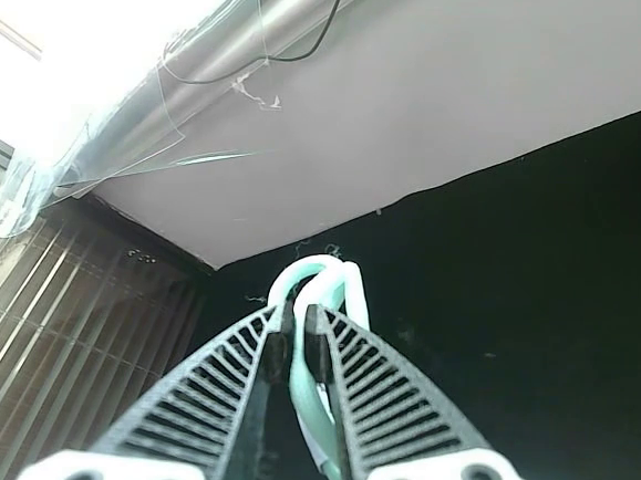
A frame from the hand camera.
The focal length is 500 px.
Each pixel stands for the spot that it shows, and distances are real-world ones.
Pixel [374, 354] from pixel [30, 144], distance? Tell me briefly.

About 55.5cm, straight-line.

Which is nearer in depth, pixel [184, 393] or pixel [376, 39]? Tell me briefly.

The nearer one is pixel [184, 393].

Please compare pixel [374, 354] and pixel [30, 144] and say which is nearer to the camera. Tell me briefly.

Looks like pixel [374, 354].

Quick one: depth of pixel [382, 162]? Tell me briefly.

54.1cm or so.

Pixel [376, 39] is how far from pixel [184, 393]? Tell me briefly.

It's about 37.7cm.

